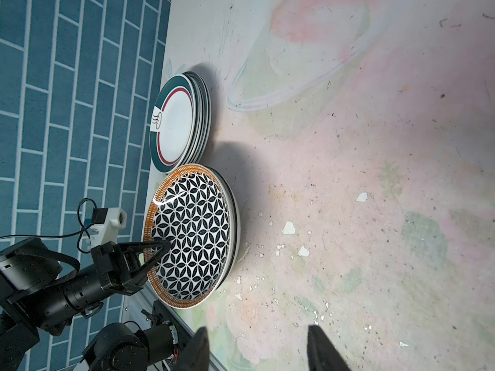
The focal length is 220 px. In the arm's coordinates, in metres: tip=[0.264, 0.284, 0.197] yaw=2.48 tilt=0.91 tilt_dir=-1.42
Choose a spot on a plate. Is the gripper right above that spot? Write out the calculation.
Plate: pixel (188, 217)
Going straight down, the gripper lands at: (378, 277)
Gap right in the picture ≈ -0.288 m
Gap up in the picture ≈ 0.065 m
Picture right, in the arm's axes = (cos(yaw), sin(yaw)) = (cos(2.48), sin(2.48)) = (-0.789, 0.614)
Picture up, in the arm's axes = (-sin(yaw), cos(yaw)) = (-0.614, -0.789)
Move = gap right × picture right + gap up × picture up = -0.288 × (-0.789, 0.614) + 0.065 × (-0.614, -0.789) = (0.187, -0.228) m
Goal = tip + move = (0.264, 0.284) + (0.187, -0.228) = (0.451, 0.056) m
Length of the move = √(0.187² + (-0.228)²) = 0.295 m
Lined up (within 0.02 m)? 0.295 ≥ 0.02, so no
